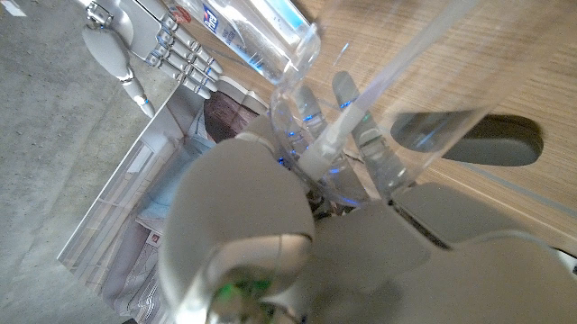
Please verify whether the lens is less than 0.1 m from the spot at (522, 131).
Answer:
nope
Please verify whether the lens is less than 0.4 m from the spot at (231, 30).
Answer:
yep
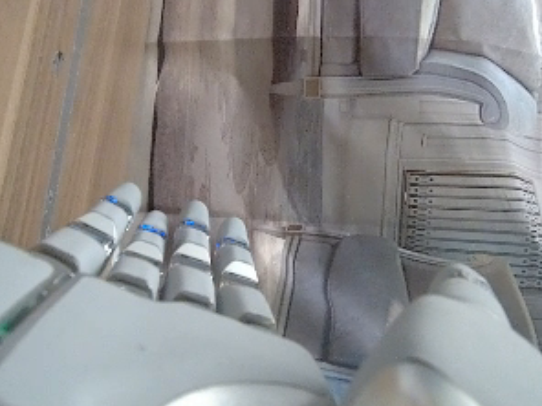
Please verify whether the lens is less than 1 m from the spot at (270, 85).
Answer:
yep
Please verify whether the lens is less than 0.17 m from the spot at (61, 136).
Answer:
nope
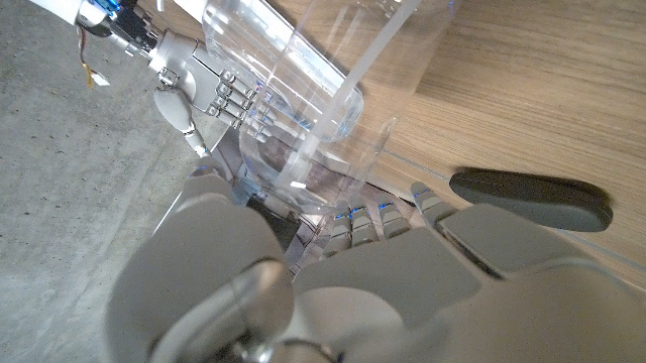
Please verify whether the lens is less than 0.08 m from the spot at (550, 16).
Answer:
nope
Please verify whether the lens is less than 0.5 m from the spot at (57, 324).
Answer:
nope
